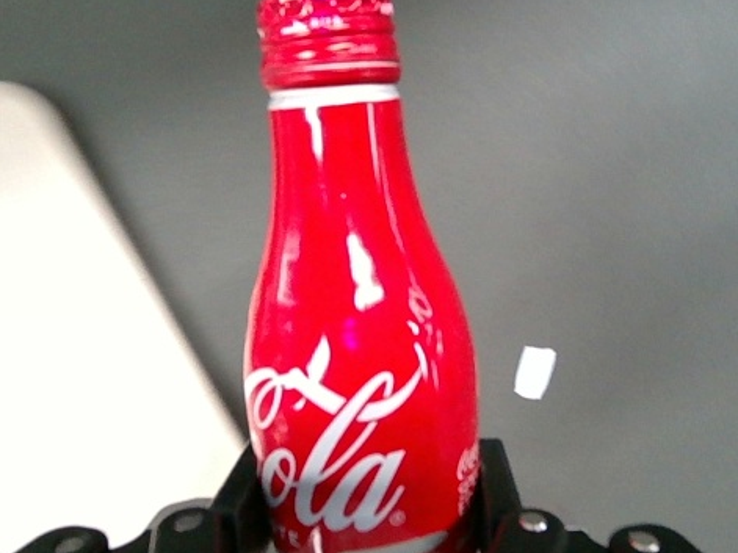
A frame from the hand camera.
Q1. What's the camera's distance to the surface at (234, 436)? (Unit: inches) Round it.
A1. 14 inches

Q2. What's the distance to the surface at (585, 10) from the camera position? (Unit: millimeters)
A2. 333 millimeters

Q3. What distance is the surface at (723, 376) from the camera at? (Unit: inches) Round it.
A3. 14 inches

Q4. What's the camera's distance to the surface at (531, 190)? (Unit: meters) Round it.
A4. 0.34 meters

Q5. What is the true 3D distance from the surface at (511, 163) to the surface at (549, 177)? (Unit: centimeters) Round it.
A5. 2 centimeters

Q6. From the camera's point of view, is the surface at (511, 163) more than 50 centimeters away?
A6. no

